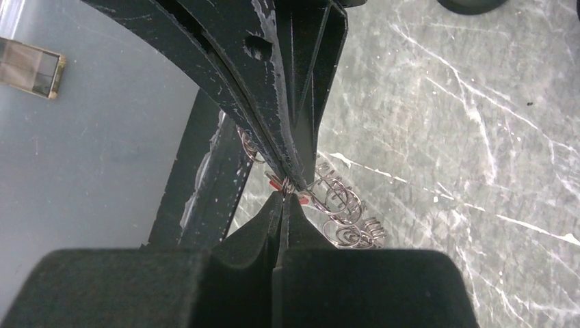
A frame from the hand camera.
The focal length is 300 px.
Q: Guess how far point [343, 230] is from the lens. Use cm. Roughly is fine. Return JSON.
A: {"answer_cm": 42}
Q: How far away does point [79, 82] sit from the point where this was shot, in cm? Roughly is fine. Return JSON.
A: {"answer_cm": 50}
Q: Point [307, 223] further away than point [424, 121]? Return JSON.
A: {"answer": false}
Q: i need the depth for point [254, 107]
Use cm. Roughly is fine. Return JSON.
A: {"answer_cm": 11}
Q: How far back from the lens is point [387, 171], in cm? Roughly is fine. Return JSON.
A: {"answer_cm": 41}
Q: Quick sanity check: point [497, 179] more than 80 cm out from the camera? Return JSON.
A: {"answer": false}
Q: how far is point [424, 121] from point [387, 171] in real life
Use cm. Roughly is fine. Return JSON.
A: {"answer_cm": 8}
